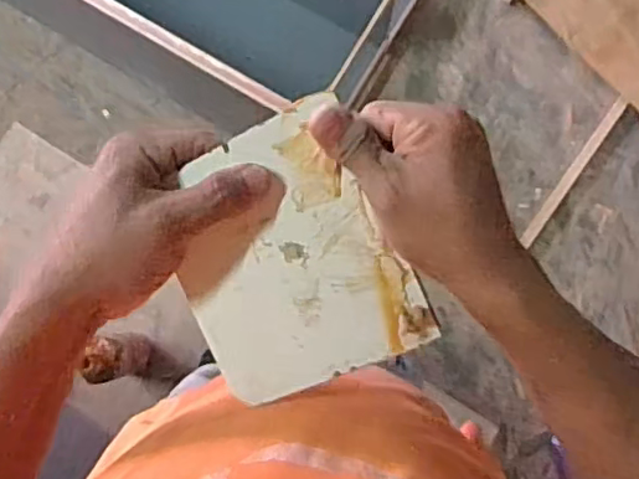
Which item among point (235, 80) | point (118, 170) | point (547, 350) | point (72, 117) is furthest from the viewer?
point (72, 117)

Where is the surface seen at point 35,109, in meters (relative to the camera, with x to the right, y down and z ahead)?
(-0.951, -0.434, 2.368)

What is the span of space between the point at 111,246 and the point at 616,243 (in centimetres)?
225.8

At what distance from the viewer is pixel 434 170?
361 millimetres

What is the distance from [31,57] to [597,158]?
1.926 m

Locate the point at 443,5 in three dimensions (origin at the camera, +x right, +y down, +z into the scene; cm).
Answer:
(41.6, -78.7, 244.0)

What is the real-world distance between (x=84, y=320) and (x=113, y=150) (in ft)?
0.294

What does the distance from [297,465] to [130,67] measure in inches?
88.56

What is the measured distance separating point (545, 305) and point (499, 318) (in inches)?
0.99

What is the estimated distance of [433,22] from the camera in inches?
96.75

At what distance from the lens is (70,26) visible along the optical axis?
2.419 m

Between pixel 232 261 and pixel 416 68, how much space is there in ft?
7.239

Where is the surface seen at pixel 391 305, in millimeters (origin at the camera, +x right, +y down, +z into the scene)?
(39, 37, 398)

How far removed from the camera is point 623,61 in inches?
89.68

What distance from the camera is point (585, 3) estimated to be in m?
2.214

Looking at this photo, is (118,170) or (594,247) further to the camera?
(594,247)

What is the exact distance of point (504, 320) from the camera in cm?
40.1

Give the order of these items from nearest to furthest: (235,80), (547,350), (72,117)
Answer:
1. (547,350)
2. (235,80)
3. (72,117)

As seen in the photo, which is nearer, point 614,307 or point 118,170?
point 118,170

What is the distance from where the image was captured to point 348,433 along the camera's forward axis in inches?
15.19

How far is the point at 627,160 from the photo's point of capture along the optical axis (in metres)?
2.387

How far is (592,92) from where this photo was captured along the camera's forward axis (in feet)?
7.767

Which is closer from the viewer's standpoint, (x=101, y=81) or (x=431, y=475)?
(x=431, y=475)
